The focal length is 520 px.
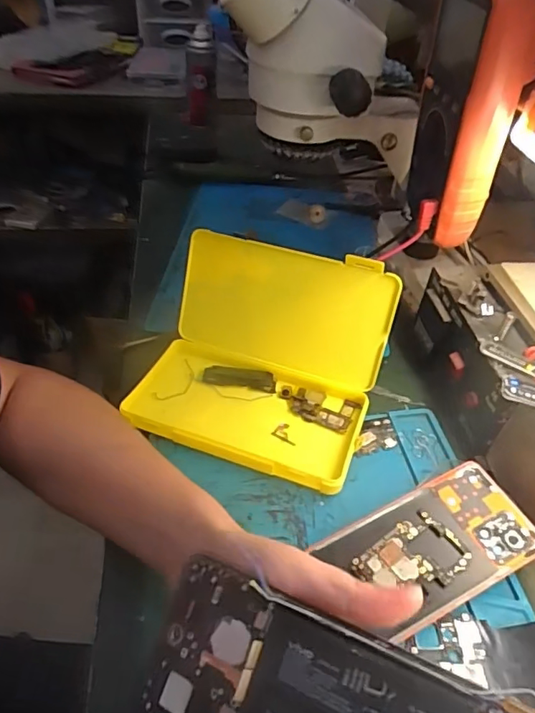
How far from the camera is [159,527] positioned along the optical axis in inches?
12.11

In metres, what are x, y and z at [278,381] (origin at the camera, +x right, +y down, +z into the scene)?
(0.010, 0.024, 0.480)

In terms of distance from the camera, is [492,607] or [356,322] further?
[356,322]

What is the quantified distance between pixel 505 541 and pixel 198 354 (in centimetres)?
29.9

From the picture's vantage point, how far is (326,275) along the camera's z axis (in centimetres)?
45.6

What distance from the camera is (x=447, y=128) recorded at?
14.79 inches

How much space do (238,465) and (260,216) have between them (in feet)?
1.352

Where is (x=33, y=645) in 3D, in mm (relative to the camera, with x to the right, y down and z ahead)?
(-237, 293, 524)

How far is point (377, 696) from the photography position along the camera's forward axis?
0.664 ft

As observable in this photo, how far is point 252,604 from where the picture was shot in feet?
0.792

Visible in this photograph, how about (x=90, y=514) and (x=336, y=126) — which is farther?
(x=336, y=126)

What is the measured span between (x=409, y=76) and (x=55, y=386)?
99.0cm

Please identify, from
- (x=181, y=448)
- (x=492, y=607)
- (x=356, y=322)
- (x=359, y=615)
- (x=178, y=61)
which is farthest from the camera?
(x=178, y=61)

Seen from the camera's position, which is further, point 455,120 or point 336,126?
point 336,126

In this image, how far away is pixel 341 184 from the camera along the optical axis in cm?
80.4

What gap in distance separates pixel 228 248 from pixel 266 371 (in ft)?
0.385

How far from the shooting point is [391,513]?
36.6 cm

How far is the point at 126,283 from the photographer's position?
5.073ft

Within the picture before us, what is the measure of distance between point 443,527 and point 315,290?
22.5 cm

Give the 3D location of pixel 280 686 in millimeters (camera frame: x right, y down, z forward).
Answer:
(6, 138, 217)

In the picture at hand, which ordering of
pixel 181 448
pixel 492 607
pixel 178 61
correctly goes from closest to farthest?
pixel 492 607 → pixel 181 448 → pixel 178 61

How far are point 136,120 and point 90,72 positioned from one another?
0.196 metres

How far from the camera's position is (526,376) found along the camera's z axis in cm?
38.2
